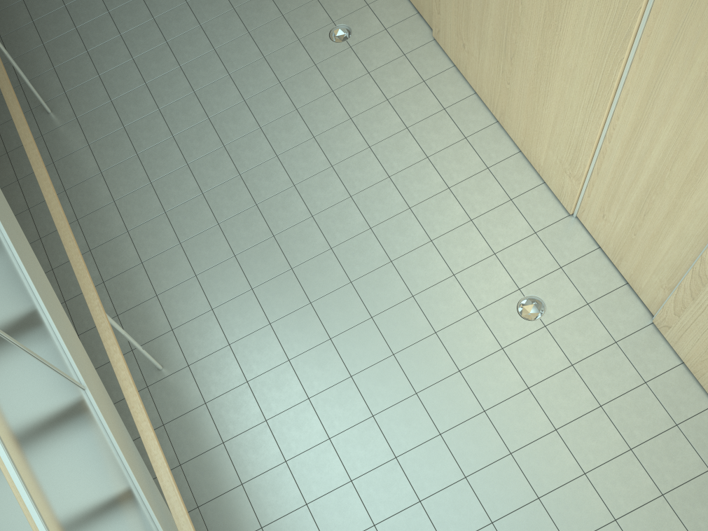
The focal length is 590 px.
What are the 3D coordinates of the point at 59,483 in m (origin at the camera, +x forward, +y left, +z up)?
(2.08, 1.09, -0.78)

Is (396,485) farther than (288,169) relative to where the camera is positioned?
No

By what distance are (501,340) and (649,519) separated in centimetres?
144

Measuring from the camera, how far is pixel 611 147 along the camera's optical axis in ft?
12.5

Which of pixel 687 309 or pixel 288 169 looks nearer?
pixel 687 309

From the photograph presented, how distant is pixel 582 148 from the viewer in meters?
4.02

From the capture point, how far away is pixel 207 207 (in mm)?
4883

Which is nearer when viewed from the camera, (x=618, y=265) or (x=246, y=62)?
(x=618, y=265)

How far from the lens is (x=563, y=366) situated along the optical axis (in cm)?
383

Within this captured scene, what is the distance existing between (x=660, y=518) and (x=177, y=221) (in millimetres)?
3958

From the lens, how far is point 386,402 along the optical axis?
385 cm

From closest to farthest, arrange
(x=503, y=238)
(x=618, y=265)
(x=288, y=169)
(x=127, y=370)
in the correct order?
(x=127, y=370), (x=618, y=265), (x=503, y=238), (x=288, y=169)

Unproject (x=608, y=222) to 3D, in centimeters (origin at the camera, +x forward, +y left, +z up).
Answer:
(408, -164, 26)

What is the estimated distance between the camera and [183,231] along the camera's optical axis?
15.7 ft

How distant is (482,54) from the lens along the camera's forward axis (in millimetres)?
4804

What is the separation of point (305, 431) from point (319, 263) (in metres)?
1.27

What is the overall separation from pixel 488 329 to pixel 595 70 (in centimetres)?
153

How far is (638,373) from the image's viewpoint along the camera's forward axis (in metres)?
3.75

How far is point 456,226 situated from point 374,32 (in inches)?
78.1

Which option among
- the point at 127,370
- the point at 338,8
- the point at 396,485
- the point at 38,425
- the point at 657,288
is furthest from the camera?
the point at 338,8

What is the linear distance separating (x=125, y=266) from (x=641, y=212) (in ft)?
11.7

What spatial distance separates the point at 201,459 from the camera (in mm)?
3784

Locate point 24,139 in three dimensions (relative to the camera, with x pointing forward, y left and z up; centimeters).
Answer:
(424, 212, 77)
